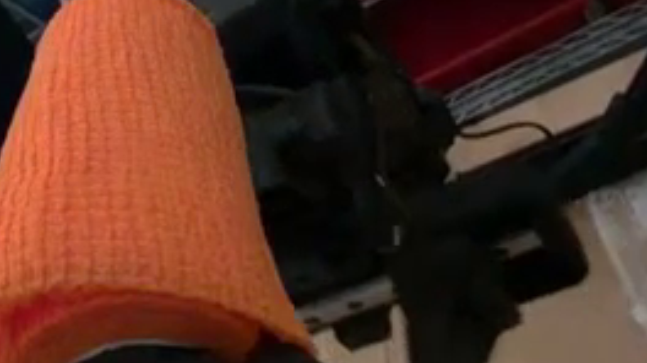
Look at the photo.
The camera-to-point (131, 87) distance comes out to 12.1 centimetres.
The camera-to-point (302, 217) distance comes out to 31.5 centimetres.
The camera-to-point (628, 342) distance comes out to 54.2 centimetres.
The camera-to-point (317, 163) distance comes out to 29.6 centimetres.
